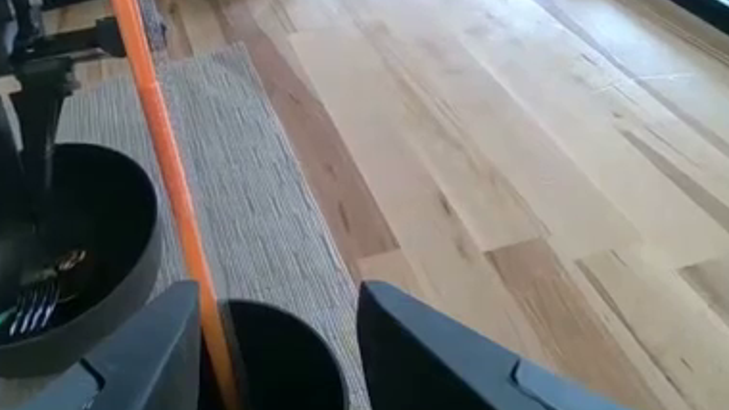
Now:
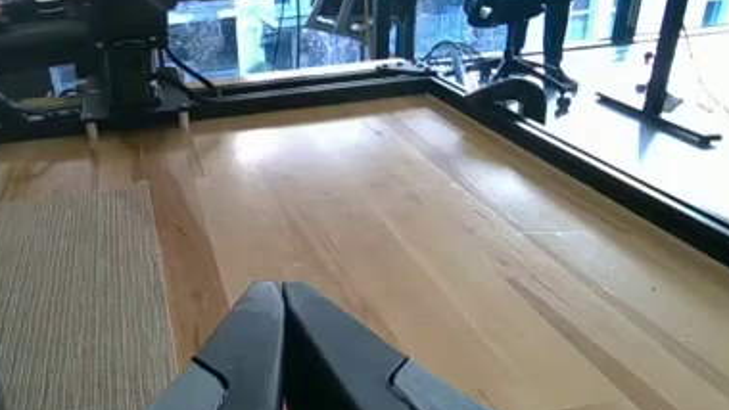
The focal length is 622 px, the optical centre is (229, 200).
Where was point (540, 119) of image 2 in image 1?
out of view
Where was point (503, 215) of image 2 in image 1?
[611, 58]
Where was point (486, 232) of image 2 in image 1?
[596, 80]
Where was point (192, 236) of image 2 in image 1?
[306, 104]
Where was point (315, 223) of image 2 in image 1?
[424, 80]
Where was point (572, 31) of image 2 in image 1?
out of view
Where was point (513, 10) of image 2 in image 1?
out of view
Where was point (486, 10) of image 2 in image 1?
out of view
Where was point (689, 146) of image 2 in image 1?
out of view
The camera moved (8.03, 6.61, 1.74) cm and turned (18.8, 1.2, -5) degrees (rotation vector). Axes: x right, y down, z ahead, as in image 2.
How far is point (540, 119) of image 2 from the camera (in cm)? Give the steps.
In image 1: out of view, so can't triangulate
Depth ~ 67.6 cm
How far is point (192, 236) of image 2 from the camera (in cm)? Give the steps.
In image 1: (306, 104)
Lens distortion: small
With the camera's turn undone = (306, 104) rotated by (-18.8, -1.2, 5) degrees = (292, 316)
Parallax in x = 292 - 192 = 100 px
Pixels from centre = 292 - 229 = 63 px
Depth = (focal length * move right - pixels from centre * move ahead) / parallax = (622 * 8.03 - 63 * 1.74) / 100 = (4994.66 - 109.62) / 100 = 4885.04 / 100 = 48.9 cm
